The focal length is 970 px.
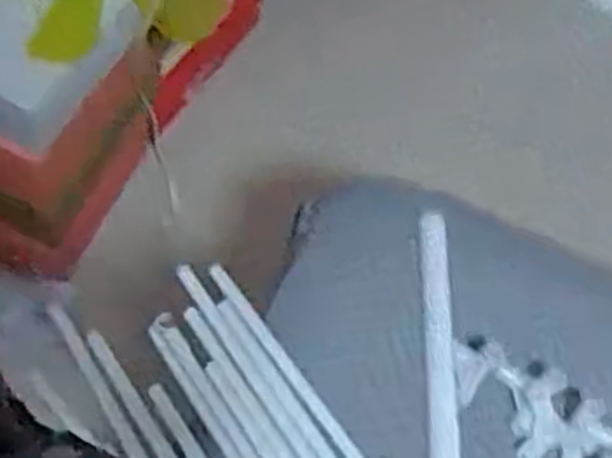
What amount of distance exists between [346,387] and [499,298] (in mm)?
191

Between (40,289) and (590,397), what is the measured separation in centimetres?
79.5

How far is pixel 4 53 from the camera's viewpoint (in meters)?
1.190

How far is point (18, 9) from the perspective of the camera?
3.945 ft

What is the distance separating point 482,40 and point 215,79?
78.4 centimetres

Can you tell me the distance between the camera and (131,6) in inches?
47.96

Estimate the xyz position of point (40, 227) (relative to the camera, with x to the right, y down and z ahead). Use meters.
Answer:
(-0.407, -0.002, 1.465)

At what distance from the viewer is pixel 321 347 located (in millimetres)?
925

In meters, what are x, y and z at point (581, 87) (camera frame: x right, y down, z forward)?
(0.616, -0.323, 2.254)

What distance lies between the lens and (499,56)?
223.3 centimetres

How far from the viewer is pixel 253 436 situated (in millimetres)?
925

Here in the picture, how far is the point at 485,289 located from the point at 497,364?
74mm

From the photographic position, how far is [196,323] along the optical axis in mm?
947

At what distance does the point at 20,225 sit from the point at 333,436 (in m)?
0.732

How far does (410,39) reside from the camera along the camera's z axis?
2.185 m

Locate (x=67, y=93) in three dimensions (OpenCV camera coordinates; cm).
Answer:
(-29.8, -16.9, 117.9)

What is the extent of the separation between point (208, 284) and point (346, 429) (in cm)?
19.3

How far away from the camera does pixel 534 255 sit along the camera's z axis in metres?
1.028
